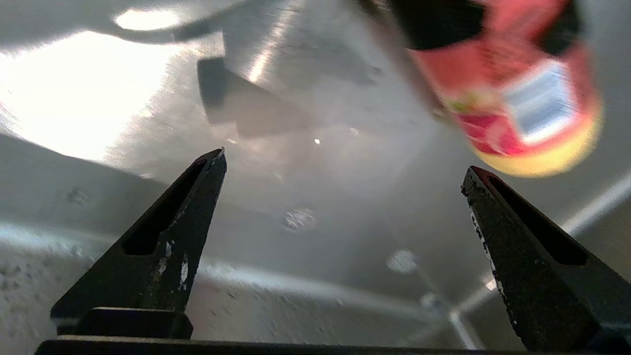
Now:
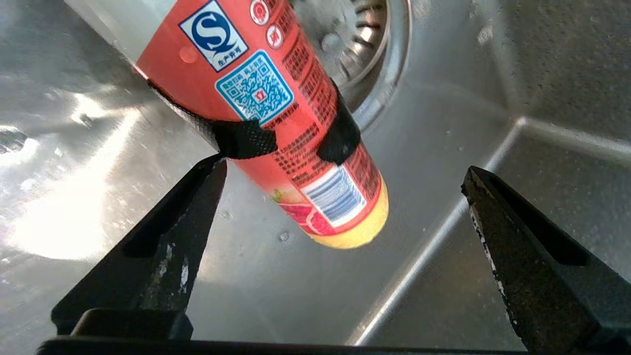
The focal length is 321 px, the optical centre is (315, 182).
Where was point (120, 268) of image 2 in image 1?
on the gripper
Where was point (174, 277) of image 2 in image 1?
on the gripper
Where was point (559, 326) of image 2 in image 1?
on the gripper
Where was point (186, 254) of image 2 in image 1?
on the gripper
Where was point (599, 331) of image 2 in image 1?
on the gripper
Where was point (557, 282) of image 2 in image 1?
on the gripper
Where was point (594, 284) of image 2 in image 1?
on the gripper
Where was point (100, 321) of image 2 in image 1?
on the gripper
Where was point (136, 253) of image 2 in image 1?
on the gripper
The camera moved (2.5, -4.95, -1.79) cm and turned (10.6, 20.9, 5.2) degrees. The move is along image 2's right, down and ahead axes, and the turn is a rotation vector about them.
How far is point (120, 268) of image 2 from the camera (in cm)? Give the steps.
Match in image 1: it moves with the camera, so can't triangulate
Depth ≈ 6.9 cm
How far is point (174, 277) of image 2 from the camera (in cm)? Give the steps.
Match in image 1: it moves with the camera, so can't triangulate
Depth ≈ 8.0 cm
